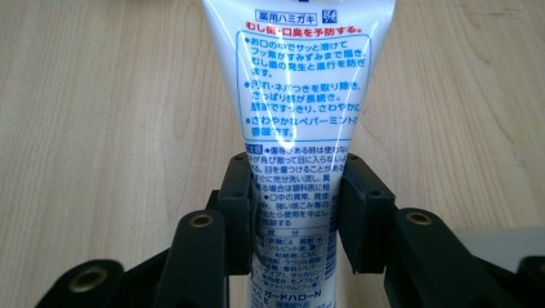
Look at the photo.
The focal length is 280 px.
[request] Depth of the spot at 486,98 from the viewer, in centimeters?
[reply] 20.5 cm
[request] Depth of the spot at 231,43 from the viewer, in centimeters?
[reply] 7.2 cm
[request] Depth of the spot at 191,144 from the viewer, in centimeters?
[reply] 17.0 cm
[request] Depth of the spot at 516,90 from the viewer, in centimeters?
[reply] 21.0 cm
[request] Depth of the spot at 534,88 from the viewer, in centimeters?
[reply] 21.3 cm
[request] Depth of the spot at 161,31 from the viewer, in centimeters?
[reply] 19.0 cm
